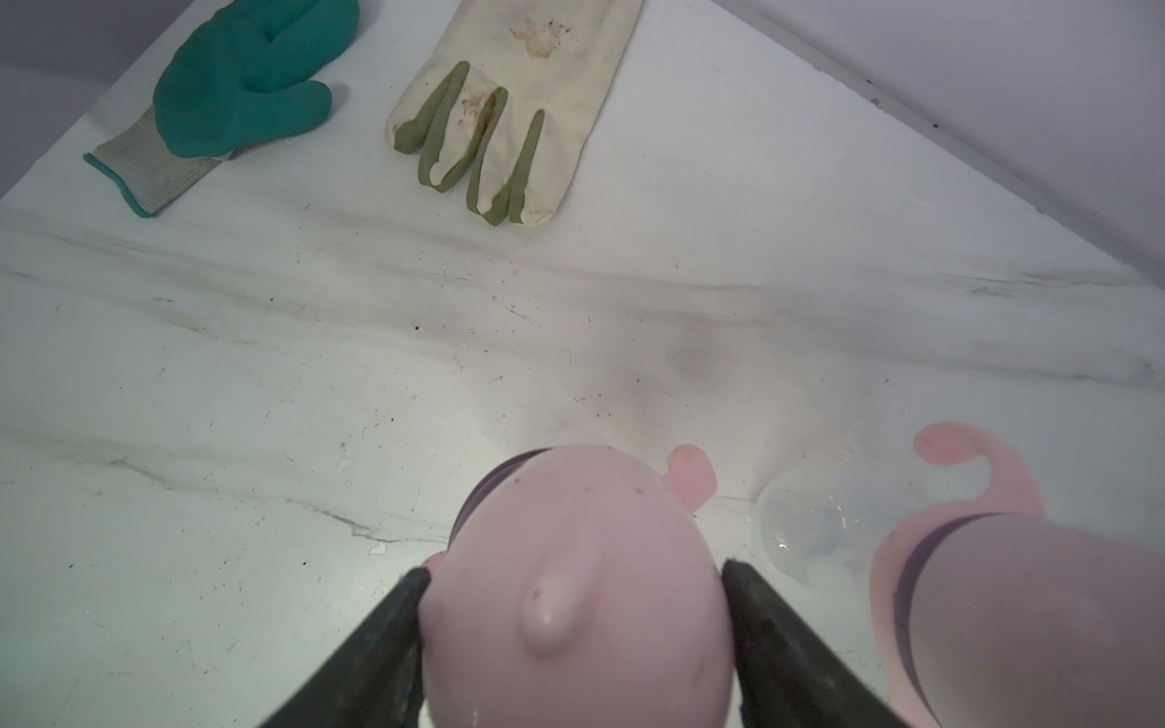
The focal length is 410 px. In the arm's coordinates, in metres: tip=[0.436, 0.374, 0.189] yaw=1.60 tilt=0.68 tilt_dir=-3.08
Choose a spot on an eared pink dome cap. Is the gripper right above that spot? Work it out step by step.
Eared pink dome cap: pixel (574, 553)
Where the gripper would land: (578, 588)
Gap right in the image: about 0.000 m
Gap up in the image: about 0.012 m
Image right, in the arm's axes = (cos(yaw), sin(yaw)) = (cos(1.60), sin(1.60)) = (-0.029, 1.000)
Image up, in the arm's axes = (-sin(yaw), cos(yaw)) = (-1.000, -0.029)
Move = gap right * image right + gap up * image up = 0.000 * (-0.029, 1.000) + 0.012 * (-1.000, -0.029) = (-0.012, 0.000) m
Target = tip + move = (0.436, 0.374) + (-0.012, 0.000) = (0.424, 0.374) m
Length of the move = sqrt((-0.012)^2 + 0.000^2) = 0.012 m
Lined up (within 0.02 m)? 0.012 < 0.02, so yes
